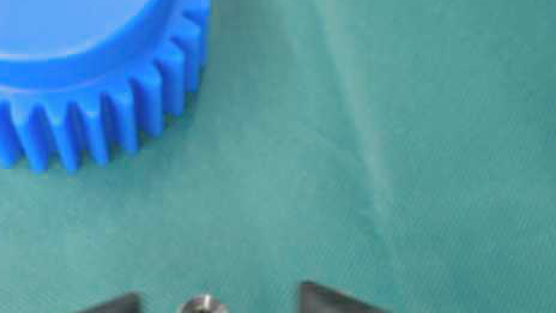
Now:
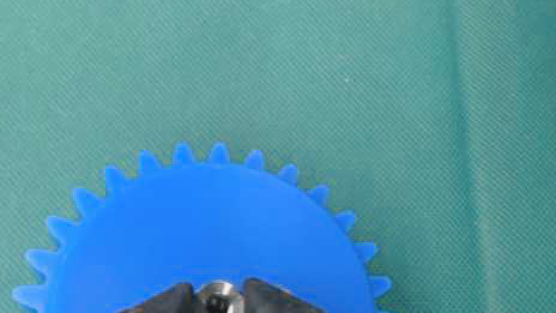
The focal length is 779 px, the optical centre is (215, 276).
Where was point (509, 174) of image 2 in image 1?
out of view
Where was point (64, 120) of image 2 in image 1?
out of view
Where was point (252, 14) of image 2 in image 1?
out of view
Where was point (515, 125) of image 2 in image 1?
out of view
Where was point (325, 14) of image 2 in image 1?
out of view
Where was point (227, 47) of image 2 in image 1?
out of view
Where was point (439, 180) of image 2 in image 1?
out of view
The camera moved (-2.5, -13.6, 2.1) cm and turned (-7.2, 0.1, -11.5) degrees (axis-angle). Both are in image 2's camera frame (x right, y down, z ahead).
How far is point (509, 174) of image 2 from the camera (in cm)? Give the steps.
Match in image 1: out of view, so can't triangulate
Depth: about 22.6 cm
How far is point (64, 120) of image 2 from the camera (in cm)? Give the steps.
Match in image 1: out of view, so can't triangulate
Depth: about 21.8 cm
